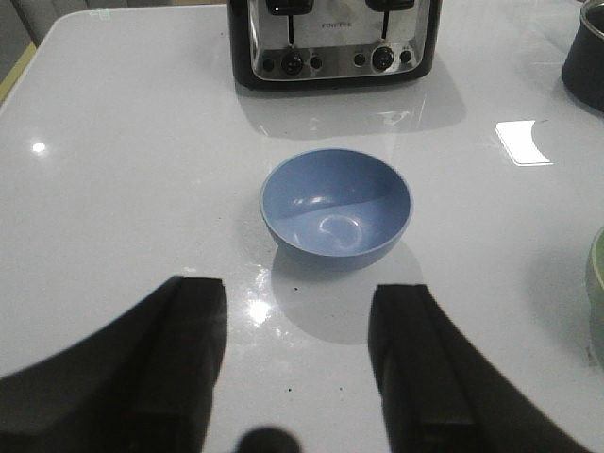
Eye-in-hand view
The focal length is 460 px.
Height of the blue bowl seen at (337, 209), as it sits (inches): 2.3
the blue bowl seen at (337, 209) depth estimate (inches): 18.1
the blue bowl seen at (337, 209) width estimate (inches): 5.1
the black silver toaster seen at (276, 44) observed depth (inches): 22.5
